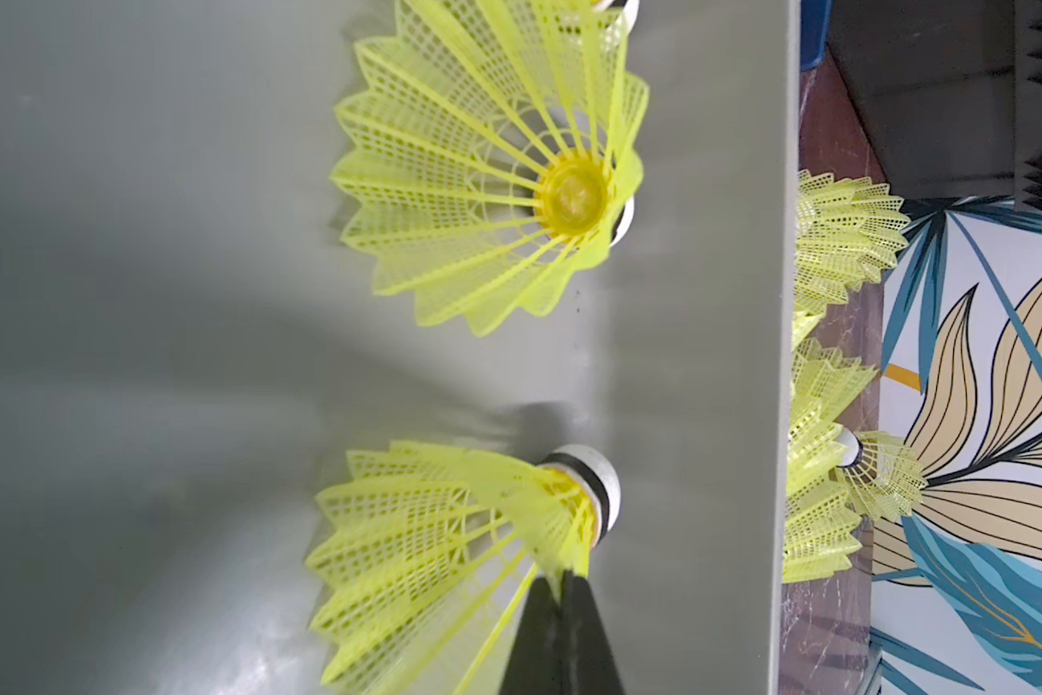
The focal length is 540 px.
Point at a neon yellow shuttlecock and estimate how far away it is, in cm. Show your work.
Position in the image: (491, 172)
Edge pixels: (336, 112), (626, 202)
Apparent size = sqrt((626 - 336)**2 + (202 - 112)**2) = 304 px
Actual size ~ 6.3 cm
Distance = focal length * actual size / apparent size = 540 * 6.3 / 304 = 11.2 cm
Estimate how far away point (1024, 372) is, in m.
0.54
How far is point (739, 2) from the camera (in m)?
0.15
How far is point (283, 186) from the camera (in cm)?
10.0
